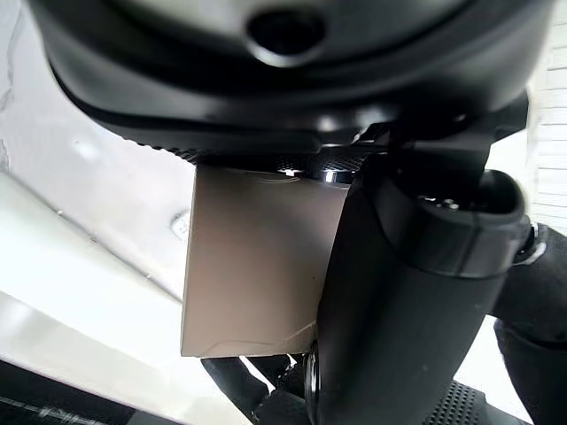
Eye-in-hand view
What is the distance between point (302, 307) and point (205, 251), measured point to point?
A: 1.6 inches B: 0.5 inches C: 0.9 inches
A: 1.6 inches
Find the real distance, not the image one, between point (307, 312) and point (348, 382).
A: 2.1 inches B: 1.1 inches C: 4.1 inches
B: 1.1 inches
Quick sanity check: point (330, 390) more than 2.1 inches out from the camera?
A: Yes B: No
A: Yes
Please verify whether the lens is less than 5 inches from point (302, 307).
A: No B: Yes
B: Yes
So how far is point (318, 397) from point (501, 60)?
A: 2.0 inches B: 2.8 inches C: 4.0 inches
C: 4.0 inches
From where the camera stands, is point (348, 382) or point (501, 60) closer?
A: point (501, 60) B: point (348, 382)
A: point (501, 60)
